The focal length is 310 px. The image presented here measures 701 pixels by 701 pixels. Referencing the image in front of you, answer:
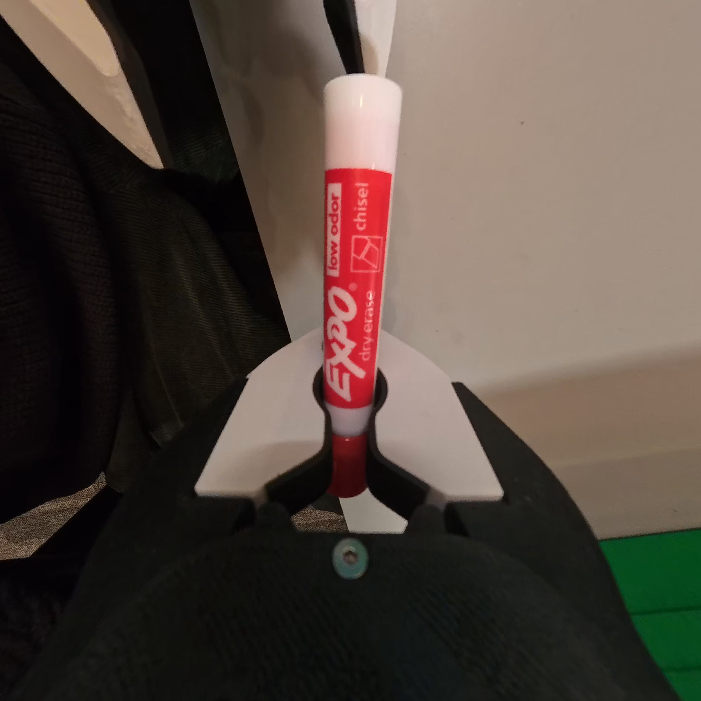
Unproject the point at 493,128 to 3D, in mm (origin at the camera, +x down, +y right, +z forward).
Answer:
(-112, 72, 151)

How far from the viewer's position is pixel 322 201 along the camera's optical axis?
166 mm

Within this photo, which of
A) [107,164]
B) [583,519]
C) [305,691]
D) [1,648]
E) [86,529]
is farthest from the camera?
[86,529]

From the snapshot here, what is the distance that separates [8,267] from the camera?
16.3 cm

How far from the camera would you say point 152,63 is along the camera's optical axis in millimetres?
157

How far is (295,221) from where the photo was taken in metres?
0.17

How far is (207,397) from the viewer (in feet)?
0.86

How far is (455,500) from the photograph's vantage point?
0.06m

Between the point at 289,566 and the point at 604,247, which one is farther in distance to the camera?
the point at 604,247

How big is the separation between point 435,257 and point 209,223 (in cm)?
16.7

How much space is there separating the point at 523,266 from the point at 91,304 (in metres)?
0.27

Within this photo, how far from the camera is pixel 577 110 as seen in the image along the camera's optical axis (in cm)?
14.7

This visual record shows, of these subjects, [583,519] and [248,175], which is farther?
[248,175]

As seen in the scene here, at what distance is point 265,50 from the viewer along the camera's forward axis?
0.15m

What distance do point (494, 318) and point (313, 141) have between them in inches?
5.51

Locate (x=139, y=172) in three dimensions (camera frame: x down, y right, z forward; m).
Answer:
(-0.126, -0.149, 0.215)

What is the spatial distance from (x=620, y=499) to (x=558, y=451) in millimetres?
62

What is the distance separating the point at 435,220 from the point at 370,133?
0.358 ft

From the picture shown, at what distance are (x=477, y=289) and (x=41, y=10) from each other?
0.18m

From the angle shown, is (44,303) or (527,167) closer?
(527,167)

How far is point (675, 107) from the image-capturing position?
0.14 meters

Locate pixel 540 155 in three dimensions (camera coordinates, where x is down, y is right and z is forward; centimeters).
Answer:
(-10.0, 9.7, 15.4)

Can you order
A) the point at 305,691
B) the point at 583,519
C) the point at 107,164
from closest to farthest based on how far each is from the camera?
the point at 305,691
the point at 583,519
the point at 107,164
